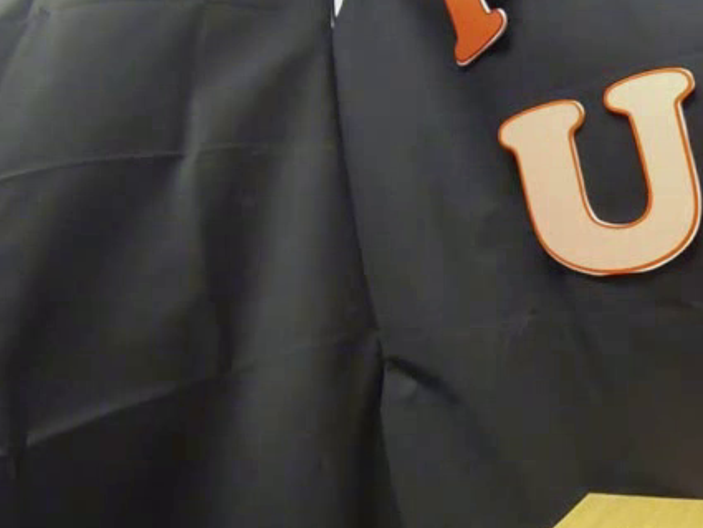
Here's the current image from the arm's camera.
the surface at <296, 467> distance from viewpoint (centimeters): 77.5
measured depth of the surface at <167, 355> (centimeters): 74.2
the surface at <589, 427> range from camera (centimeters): 69.3
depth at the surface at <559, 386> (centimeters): 72.8
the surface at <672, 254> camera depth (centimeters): 55.6
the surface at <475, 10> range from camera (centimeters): 75.3
